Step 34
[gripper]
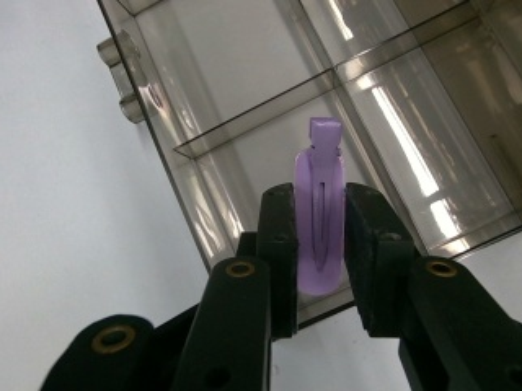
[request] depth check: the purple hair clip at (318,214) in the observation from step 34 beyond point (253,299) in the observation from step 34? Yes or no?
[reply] Yes
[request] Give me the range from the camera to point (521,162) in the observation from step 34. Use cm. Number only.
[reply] 12.0
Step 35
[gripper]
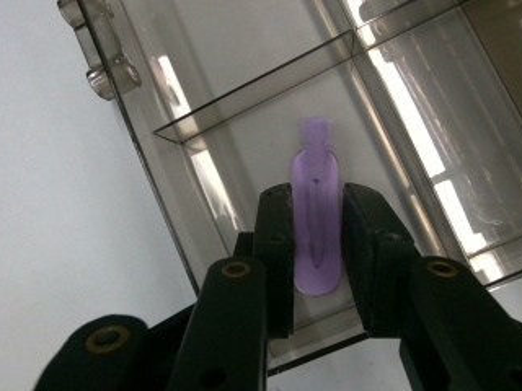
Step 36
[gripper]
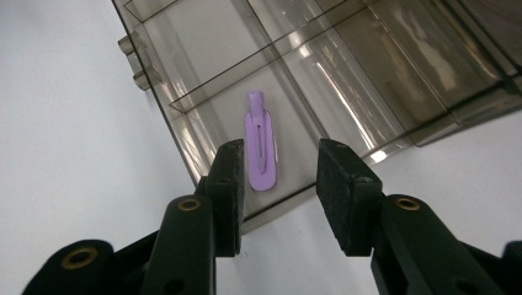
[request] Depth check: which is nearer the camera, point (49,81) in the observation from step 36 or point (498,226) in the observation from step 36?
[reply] point (498,226) in the observation from step 36
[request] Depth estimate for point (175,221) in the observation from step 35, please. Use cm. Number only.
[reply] 12.0
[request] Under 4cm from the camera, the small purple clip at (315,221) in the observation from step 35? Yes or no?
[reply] No
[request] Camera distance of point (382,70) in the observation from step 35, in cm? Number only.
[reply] 10.8
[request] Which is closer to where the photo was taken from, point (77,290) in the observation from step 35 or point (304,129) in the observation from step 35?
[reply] point (304,129) in the observation from step 35
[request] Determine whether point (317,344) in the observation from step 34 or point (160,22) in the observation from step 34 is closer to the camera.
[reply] point (317,344) in the observation from step 34
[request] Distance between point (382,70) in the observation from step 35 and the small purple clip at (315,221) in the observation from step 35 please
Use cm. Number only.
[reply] 5.4
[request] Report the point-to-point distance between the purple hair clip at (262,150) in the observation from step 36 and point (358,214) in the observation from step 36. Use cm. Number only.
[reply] 7.7
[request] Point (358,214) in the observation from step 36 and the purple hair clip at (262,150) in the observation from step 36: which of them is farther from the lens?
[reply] purple hair clip at (262,150) in the observation from step 36
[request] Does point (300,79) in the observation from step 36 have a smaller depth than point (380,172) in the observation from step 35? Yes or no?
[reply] No
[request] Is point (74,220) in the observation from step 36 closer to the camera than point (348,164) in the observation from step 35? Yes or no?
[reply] No
